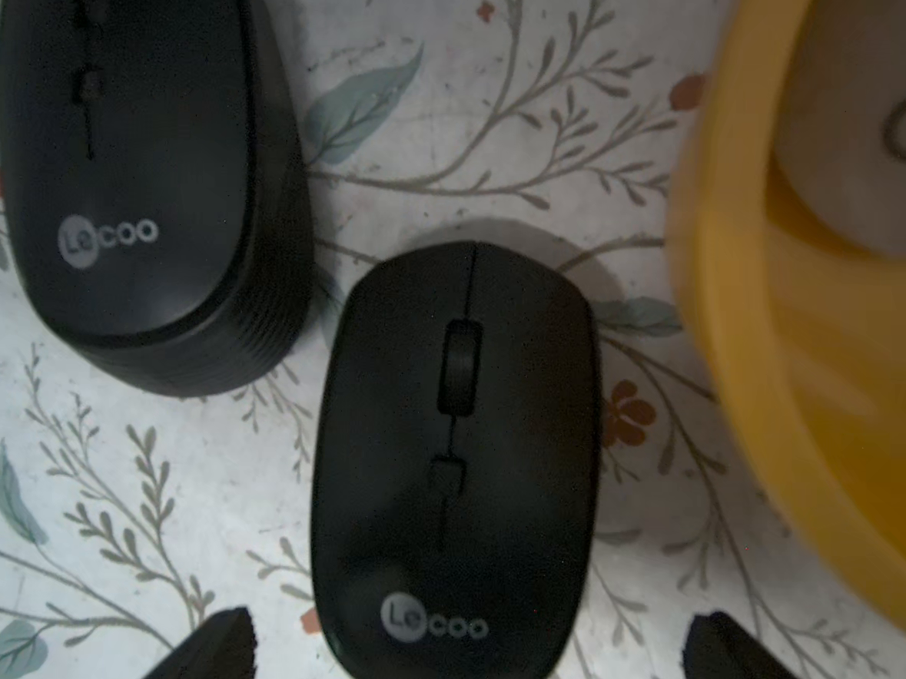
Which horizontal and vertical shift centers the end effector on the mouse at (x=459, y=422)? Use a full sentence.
Lining up the fingers on the mouse at (x=459, y=422) means moving them 0.4 centimeters to the left and 2.9 centimeters up.
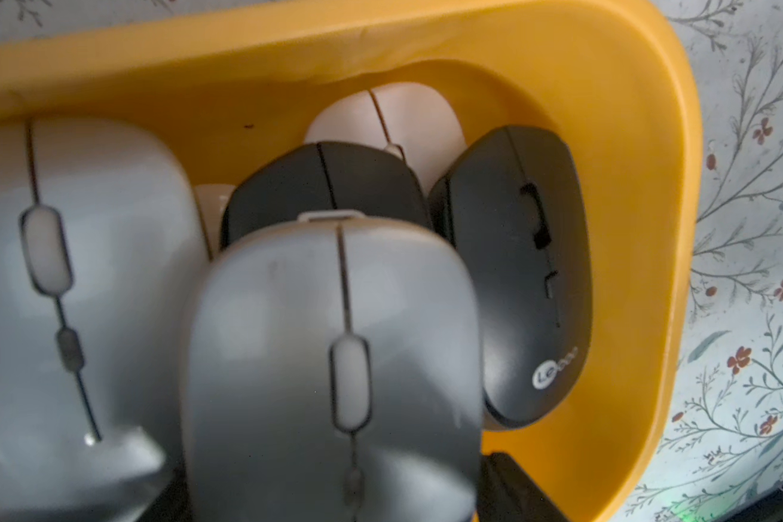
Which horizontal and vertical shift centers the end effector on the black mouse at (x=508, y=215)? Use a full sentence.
Lining up the fingers on the black mouse at (x=508, y=215) means moving them 4.4 centimeters to the right and 4.7 centimeters up.
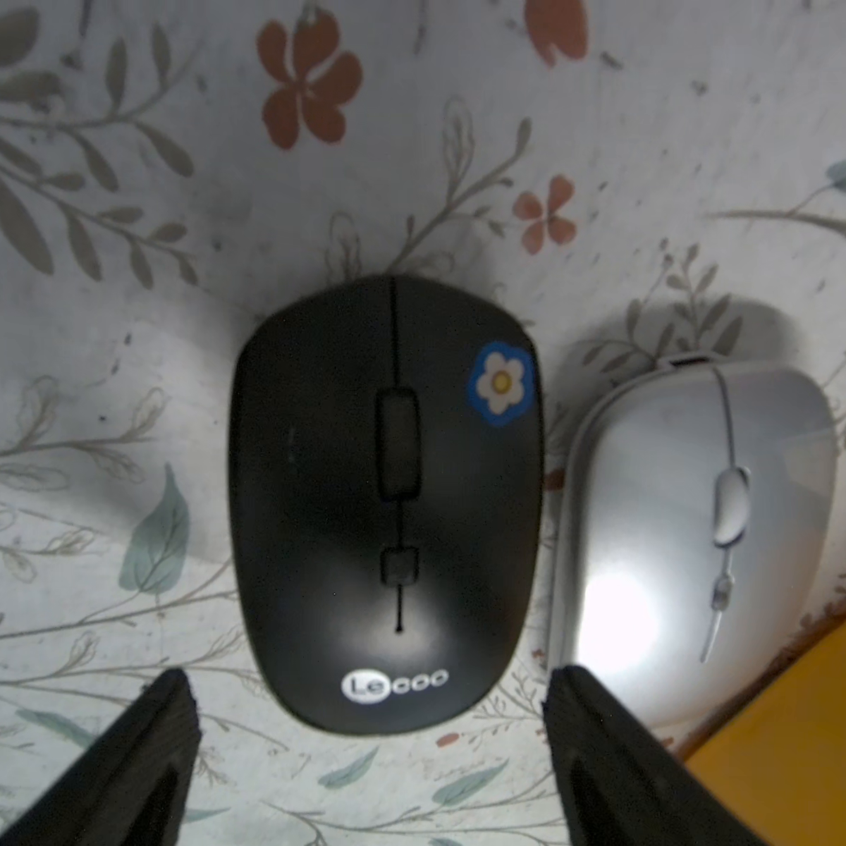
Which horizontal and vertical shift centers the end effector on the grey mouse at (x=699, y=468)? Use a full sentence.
Lining up the fingers on the grey mouse at (x=699, y=468) means moving them 6.3 centimeters to the right and 4.0 centimeters up.
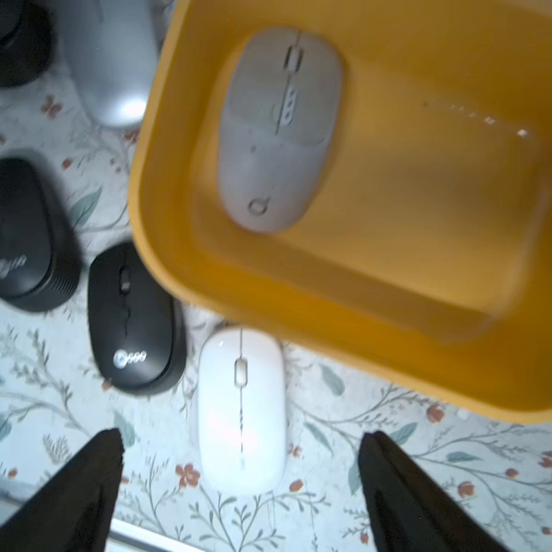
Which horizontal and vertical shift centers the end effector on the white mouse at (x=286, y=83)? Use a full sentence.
Lining up the fingers on the white mouse at (x=286, y=83) means moving them 2.1 centimeters to the right and 9.7 centimeters up.
